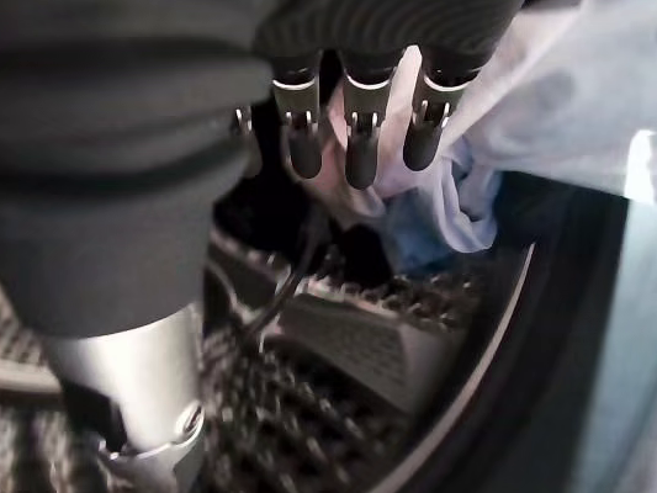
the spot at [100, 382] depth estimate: 2.7 in
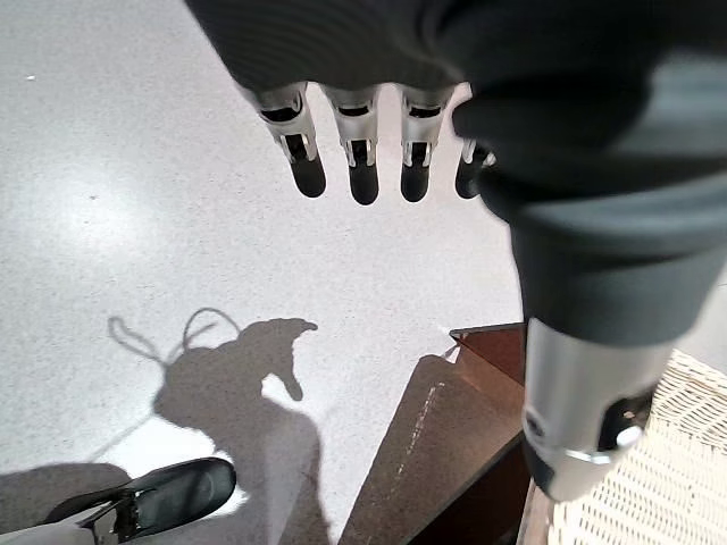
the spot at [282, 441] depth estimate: 20.4 in
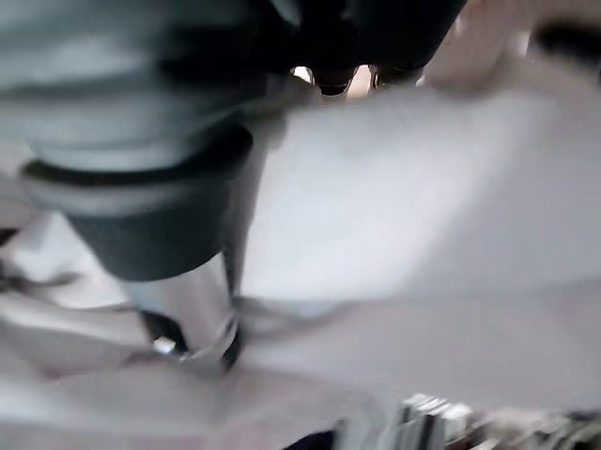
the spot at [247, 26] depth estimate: 3.1 in
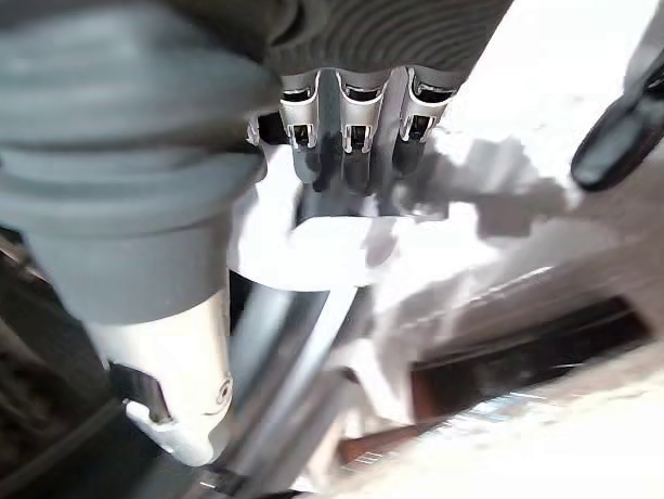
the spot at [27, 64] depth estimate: 1.6 in
